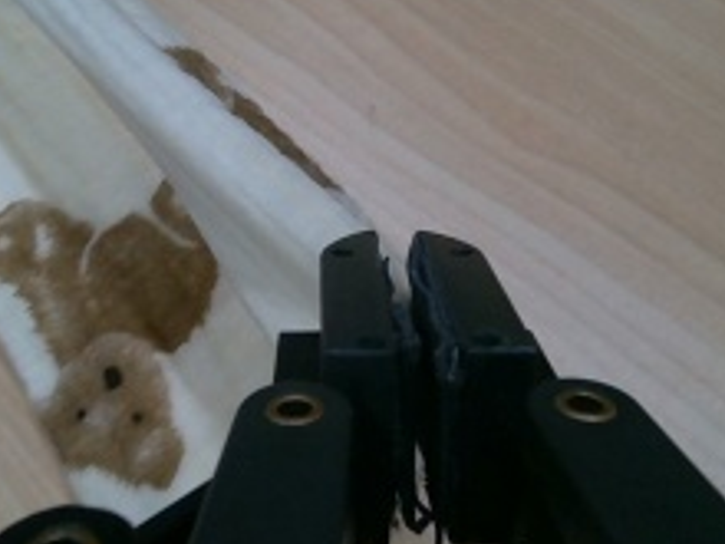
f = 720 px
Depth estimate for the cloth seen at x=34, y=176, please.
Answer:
18.5 centimeters.
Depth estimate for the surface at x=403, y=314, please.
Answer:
9.0 centimeters.
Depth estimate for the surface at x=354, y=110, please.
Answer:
20.0 centimeters.
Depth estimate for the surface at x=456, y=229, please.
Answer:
18.1 centimeters.
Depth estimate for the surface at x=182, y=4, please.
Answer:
22.1 centimeters.
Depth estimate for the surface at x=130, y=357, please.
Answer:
16.2 centimeters.
